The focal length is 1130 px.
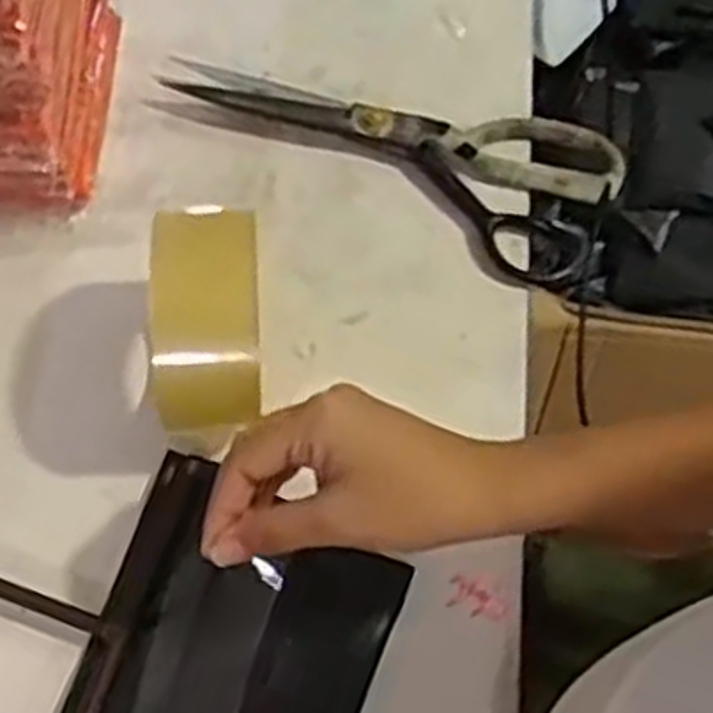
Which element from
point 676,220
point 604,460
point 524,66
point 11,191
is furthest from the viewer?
point 676,220

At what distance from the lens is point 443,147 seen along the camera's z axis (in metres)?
0.63

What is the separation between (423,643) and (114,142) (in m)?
0.33

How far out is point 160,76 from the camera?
645 mm

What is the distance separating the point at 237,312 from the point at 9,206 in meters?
0.17

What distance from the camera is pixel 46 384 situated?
0.58 meters

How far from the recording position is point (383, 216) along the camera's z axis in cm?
62.6

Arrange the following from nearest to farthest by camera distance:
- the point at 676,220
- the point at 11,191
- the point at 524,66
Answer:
1. the point at 11,191
2. the point at 524,66
3. the point at 676,220

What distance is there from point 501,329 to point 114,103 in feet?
0.83

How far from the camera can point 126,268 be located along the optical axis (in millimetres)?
599

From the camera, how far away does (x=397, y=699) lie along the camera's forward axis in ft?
1.75

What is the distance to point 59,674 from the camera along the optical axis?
20.30 inches

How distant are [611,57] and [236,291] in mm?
704

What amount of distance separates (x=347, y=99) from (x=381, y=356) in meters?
0.15

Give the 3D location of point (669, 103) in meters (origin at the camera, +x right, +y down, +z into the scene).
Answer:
(0.283, -0.229, 1.101)

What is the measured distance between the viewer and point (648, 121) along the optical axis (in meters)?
1.10

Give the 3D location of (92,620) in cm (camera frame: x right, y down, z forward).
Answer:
(-12.4, 12.4, 51.9)

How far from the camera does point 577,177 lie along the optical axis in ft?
2.07

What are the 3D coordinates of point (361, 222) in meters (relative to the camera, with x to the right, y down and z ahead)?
(0.002, -0.072, 0.624)

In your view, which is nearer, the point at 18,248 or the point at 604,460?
the point at 604,460

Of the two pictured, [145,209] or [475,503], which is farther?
[145,209]

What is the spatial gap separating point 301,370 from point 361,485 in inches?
6.31

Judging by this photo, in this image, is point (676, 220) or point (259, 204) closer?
point (259, 204)
